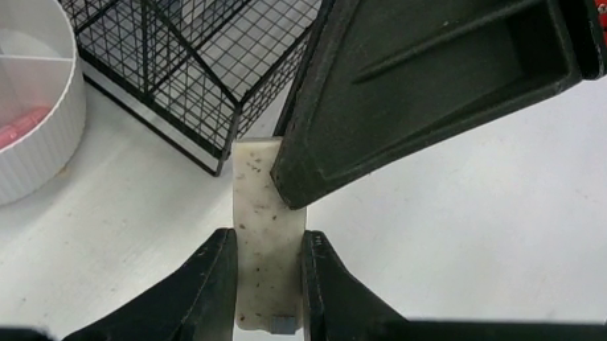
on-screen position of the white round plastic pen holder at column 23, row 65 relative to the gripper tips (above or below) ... above
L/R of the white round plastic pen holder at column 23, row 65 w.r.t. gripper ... left
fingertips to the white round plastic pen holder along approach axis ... 16.8 cm
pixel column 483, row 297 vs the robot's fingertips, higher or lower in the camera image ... lower
